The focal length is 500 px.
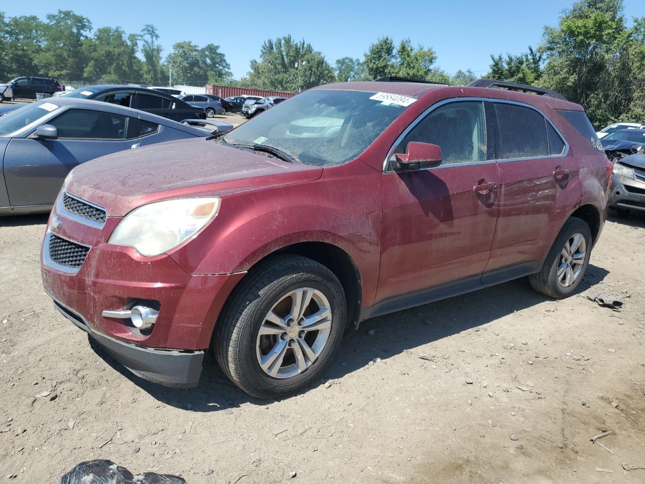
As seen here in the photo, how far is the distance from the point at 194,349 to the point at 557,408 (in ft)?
7.56

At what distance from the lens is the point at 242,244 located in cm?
253

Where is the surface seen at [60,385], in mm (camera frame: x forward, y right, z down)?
(2920, -1530, 838)

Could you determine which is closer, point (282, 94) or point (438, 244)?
point (438, 244)

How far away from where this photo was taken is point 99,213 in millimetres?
2668

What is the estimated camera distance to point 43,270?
285cm

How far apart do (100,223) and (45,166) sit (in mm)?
3661

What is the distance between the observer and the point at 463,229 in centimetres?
358

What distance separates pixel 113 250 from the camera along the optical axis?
2469 mm

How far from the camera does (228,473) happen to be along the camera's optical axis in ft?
7.80

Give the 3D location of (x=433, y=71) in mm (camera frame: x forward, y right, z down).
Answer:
(69250, 15334, -23647)

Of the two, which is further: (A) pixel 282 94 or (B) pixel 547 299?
(A) pixel 282 94

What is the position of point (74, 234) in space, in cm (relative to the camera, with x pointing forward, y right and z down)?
(269, -134, -4)

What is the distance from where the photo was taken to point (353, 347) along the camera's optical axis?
3686 mm

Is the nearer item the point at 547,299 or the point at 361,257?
the point at 361,257

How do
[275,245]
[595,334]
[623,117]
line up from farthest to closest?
[623,117]
[595,334]
[275,245]

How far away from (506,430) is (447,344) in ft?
3.33

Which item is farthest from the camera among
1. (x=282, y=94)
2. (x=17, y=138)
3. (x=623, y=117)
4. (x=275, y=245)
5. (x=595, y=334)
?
(x=282, y=94)

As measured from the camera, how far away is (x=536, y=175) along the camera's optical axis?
407cm

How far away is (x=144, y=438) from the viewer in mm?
2553

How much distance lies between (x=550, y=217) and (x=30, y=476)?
4.05 m

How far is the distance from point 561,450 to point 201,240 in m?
2.27

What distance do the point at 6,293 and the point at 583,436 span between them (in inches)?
168
